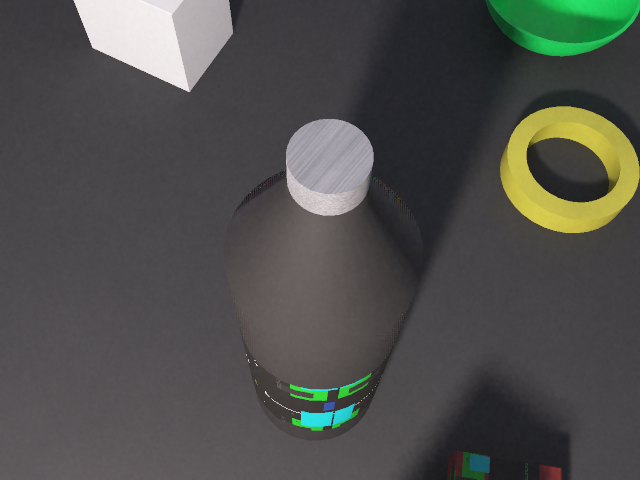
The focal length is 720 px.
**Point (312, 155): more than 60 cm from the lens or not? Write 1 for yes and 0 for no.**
0

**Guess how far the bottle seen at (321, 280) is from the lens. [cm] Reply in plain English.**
That's 27.7 cm.

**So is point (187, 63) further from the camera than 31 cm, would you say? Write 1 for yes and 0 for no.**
1

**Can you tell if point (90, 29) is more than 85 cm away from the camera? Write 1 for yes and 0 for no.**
0

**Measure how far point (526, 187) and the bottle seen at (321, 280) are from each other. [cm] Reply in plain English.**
The distance is about 34.2 cm.

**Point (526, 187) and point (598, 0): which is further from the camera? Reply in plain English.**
Point (598, 0) is the more distant one.

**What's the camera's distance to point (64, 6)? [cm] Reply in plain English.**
The camera is 67.0 cm from point (64, 6).

